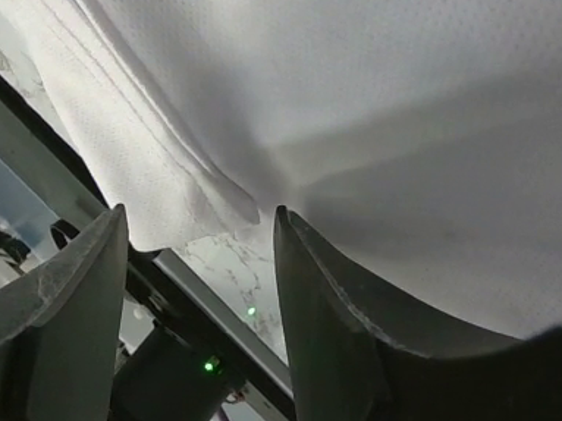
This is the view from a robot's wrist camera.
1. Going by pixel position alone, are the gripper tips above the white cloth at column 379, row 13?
No.
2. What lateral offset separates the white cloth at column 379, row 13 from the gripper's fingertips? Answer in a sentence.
To be in line with the white cloth at column 379, row 13, the fingertips should slide 2.8 cm right.
